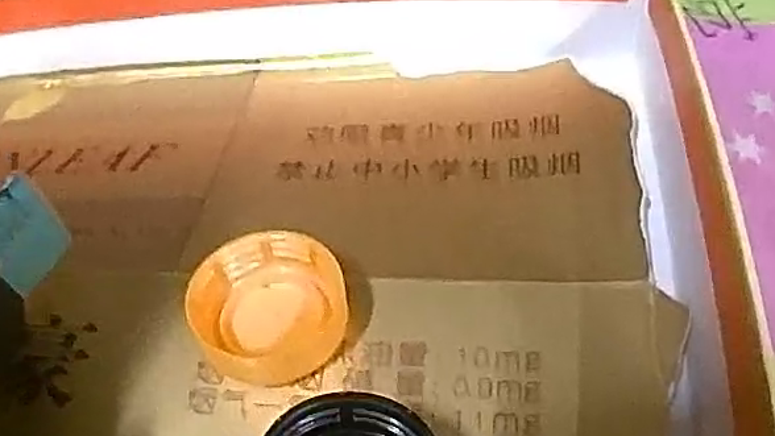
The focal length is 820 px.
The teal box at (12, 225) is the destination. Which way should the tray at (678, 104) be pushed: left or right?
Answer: left
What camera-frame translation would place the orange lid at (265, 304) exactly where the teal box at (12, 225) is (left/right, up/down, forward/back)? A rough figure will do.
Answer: left by 6 centimetres, up by 2 centimetres, forward by 1 centimetre
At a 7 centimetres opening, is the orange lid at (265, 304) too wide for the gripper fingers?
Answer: no
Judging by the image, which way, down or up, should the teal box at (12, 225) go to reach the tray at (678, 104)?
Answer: up
